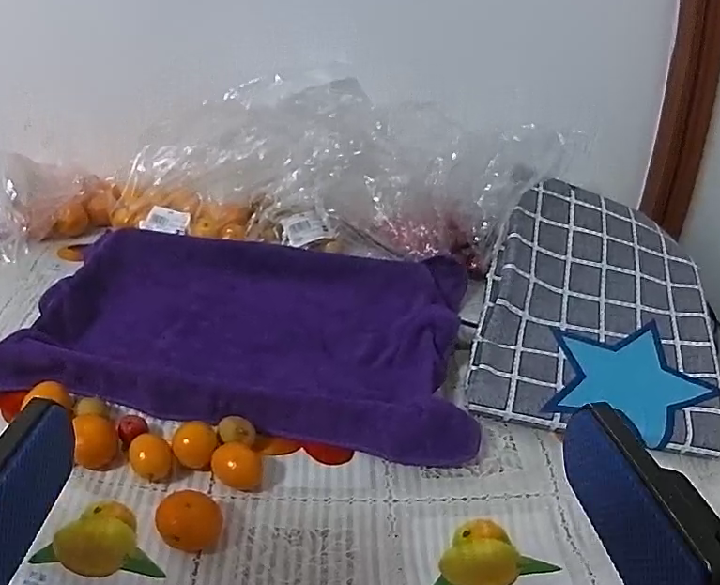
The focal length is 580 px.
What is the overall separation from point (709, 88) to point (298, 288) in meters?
0.579

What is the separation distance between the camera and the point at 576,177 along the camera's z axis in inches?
29.59

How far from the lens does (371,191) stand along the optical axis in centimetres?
63.6

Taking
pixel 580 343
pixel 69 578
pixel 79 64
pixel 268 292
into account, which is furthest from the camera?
pixel 79 64

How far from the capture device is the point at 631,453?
94mm

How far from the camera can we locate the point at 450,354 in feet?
1.594

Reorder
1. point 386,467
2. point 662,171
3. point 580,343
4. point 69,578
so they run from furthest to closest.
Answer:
point 662,171 > point 580,343 > point 386,467 > point 69,578

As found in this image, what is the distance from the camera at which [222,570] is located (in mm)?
324

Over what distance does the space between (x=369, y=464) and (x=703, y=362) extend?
12.72 inches

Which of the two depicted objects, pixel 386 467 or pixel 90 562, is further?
pixel 386 467

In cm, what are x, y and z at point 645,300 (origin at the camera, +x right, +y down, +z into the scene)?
(29.1, 1.3, 54.1)

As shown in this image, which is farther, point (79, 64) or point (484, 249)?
point (79, 64)

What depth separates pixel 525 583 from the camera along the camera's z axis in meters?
0.327

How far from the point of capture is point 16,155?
0.577m

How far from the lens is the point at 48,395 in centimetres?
39.1

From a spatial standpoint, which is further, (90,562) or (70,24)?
(70,24)

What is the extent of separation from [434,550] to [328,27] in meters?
0.564

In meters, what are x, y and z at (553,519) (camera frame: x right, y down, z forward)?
(0.138, 0.162, 0.373)

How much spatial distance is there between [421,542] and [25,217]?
0.527 metres

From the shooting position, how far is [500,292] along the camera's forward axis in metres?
0.531

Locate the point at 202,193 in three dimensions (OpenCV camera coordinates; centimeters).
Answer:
(-18.4, -11.4, 65.4)

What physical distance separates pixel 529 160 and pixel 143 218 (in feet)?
1.452

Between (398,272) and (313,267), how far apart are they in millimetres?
86
